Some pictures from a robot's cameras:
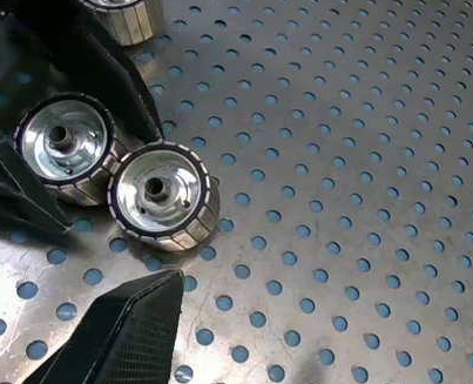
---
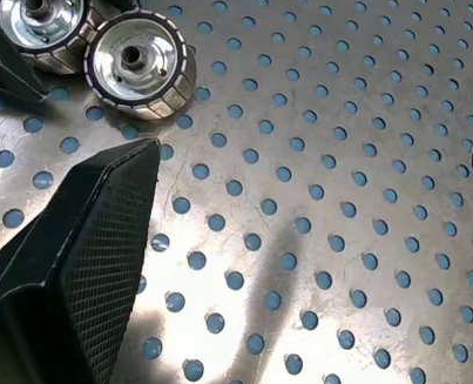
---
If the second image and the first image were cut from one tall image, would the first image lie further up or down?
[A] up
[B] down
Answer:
[A] up
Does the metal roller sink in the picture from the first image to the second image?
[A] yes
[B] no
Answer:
[B] no
